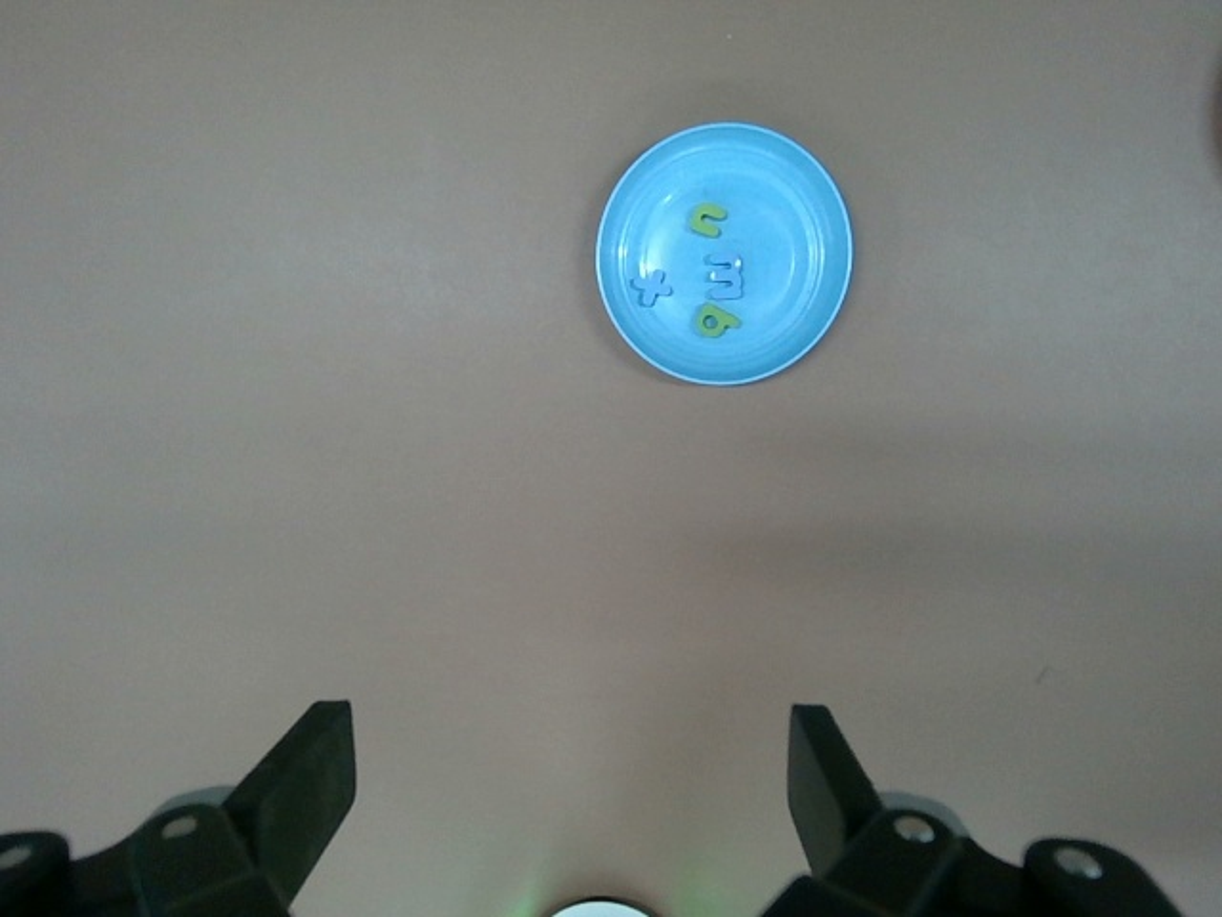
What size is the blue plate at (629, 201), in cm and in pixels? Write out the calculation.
True size ≈ 20.0 cm
Edges: (724, 123), (724, 384)
Size in pixels = 384 - 123 = 261 px
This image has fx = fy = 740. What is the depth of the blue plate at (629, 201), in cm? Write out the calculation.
Depth = focal length × true size / size in pixels = 740 × 20.0 / 261 = 56.7 cm
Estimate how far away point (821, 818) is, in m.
0.13
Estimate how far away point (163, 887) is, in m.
0.09
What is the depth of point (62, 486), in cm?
65.7
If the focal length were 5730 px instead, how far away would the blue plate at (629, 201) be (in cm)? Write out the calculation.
Depth = focal length × true size / size in pixels = 5730 × 20.0 / 261 = 439.1 cm
